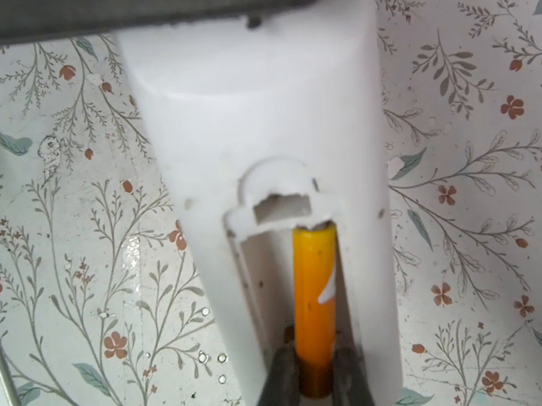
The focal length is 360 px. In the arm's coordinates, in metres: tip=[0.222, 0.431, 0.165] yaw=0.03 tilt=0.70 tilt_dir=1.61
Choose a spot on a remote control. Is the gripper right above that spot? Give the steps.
Remote control: at (251, 119)
Where the gripper would land: (312, 369)
Gap right in the picture ≈ -0.010 m
Gap up in the picture ≈ 0.049 m
Picture right, in the arm's axes = (cos(yaw), sin(yaw)) = (cos(0.03), sin(0.03)) = (1.000, 0.030)
Picture up, in the arm's axes = (-sin(yaw), cos(yaw)) = (-0.030, 1.000)
Move = gap right * picture right + gap up * picture up = -0.010 * (1.000, 0.030) + 0.049 * (-0.030, 1.000) = (-0.011, 0.049) m
New position = tip + move = (0.222, 0.431) + (-0.011, 0.049) = (0.211, 0.480) m
Distance to move = sqrt((-0.011)^2 + 0.049^2) = 0.050 m
Lined up (within 0.02 m)? 0.050 >= 0.02, so no
